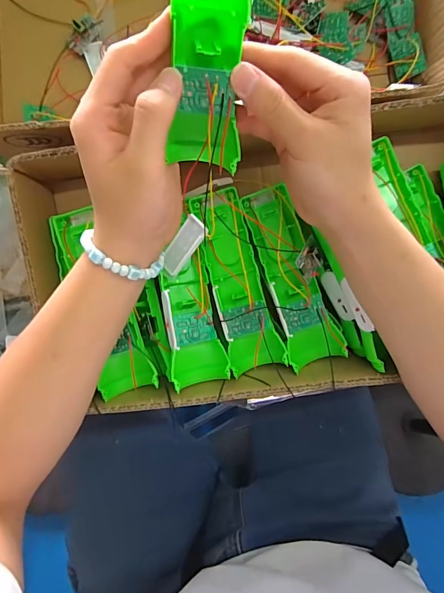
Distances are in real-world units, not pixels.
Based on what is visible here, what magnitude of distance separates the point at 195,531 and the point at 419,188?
0.469 meters

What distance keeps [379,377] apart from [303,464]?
0.249 m

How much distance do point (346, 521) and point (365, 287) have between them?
34.6 centimetres

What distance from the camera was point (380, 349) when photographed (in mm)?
306

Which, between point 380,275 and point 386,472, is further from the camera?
point 386,472

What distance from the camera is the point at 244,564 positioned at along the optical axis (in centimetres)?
39.1

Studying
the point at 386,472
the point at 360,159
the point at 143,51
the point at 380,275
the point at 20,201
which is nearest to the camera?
the point at 143,51

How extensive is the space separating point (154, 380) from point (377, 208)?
0.221m

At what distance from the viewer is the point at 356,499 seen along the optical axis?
48.0 centimetres

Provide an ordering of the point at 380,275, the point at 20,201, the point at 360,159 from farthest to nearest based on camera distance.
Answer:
the point at 20,201 → the point at 380,275 → the point at 360,159

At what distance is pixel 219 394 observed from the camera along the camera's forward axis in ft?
1.068

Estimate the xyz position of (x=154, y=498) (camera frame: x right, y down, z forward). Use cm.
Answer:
(-8.7, 26.1, 50.4)

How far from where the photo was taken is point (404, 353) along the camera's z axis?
0.283 meters

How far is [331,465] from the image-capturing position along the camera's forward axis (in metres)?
0.490

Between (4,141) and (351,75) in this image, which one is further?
(4,141)

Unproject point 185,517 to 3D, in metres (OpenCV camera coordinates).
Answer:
(-0.046, 0.280, 0.493)

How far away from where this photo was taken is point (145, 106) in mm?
200

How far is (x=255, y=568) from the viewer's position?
379 mm

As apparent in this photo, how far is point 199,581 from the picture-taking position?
14.73 inches

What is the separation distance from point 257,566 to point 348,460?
18.1 centimetres

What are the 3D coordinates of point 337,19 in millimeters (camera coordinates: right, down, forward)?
(109, -261, 347)

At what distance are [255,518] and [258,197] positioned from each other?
0.396 m

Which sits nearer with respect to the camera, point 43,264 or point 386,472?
point 43,264
